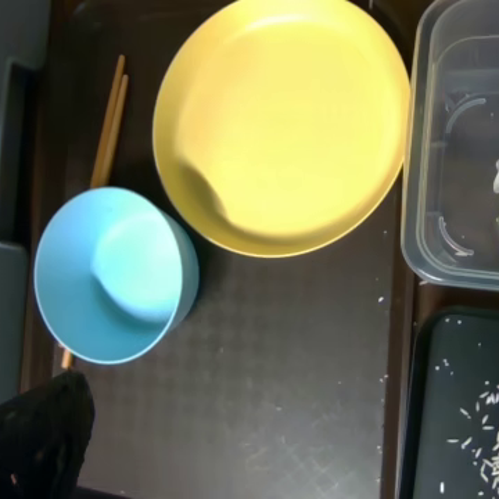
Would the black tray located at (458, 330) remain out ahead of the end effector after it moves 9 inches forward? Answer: No
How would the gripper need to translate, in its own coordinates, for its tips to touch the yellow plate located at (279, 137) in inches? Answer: Looks like 1 inch to the left, 0 inches up and 10 inches forward.
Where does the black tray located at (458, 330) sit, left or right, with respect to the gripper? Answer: I'm going with right.
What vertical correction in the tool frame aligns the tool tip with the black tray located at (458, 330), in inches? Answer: For the arm to point straight at the black tray located at (458, 330), its up/down shift in the gripper's own frame is 4 inches down.
